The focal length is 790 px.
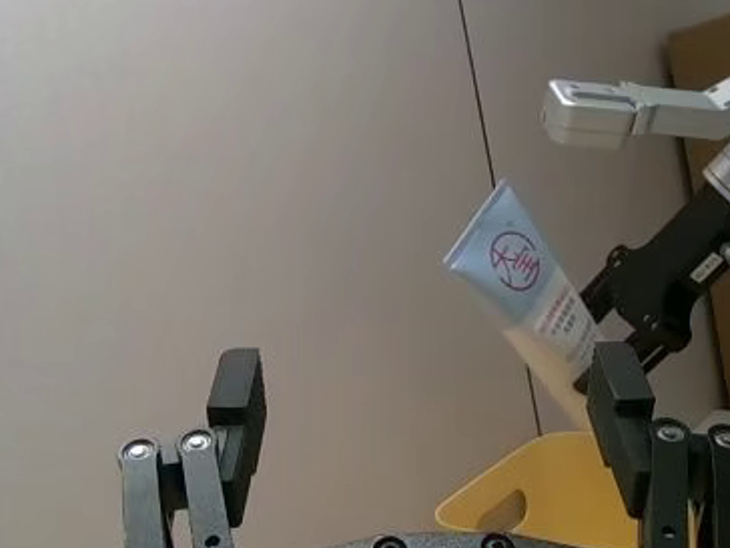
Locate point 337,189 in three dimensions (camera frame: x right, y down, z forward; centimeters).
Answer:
(-1.9, -6.2, 57.5)

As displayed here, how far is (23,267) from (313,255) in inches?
7.93

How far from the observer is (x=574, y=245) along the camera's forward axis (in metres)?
0.816

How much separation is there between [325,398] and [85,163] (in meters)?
0.226

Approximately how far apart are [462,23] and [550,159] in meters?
0.176

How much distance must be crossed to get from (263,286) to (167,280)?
7.1 cm

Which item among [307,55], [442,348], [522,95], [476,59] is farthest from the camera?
[522,95]

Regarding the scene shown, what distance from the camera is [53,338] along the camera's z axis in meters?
0.418

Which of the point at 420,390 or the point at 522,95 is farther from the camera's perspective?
the point at 522,95

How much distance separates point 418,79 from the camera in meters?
0.652

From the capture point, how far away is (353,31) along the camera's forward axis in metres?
0.599

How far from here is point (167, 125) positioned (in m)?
0.476

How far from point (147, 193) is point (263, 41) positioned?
5.67 inches

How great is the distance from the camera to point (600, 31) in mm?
903

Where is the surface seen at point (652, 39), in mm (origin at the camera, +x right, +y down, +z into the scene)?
(381, -311, 1009)

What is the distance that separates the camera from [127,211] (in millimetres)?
453

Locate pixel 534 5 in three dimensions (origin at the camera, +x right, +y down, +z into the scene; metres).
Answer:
(0.176, -0.280, 0.797)

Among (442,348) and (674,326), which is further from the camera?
(442,348)

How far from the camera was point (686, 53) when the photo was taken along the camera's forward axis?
1000 millimetres

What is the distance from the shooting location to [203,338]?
0.484 metres

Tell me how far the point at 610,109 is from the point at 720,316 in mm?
721

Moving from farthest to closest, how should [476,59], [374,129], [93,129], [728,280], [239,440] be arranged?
1. [728,280]
2. [476,59]
3. [374,129]
4. [93,129]
5. [239,440]

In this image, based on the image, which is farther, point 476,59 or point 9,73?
point 476,59
